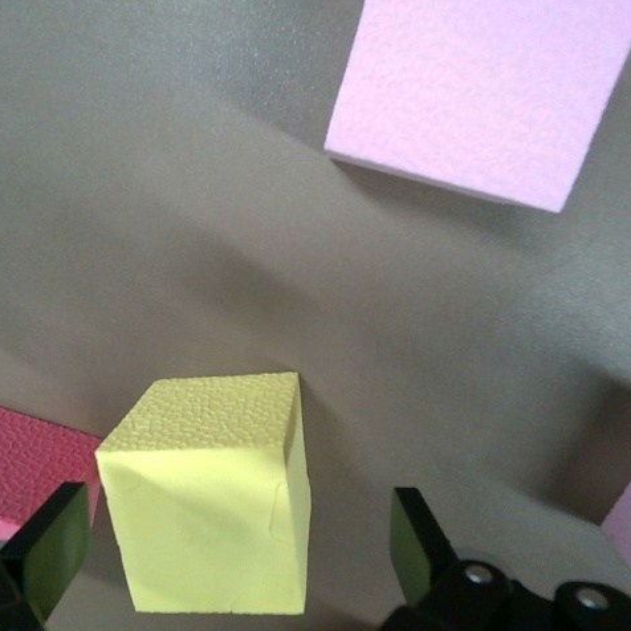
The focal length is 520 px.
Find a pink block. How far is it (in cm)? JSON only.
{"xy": [473, 94], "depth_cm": 11.8}
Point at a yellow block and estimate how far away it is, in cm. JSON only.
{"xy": [203, 468], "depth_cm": 15.7}
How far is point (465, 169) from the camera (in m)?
0.123
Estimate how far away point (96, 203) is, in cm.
19.7
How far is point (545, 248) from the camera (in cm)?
18.5
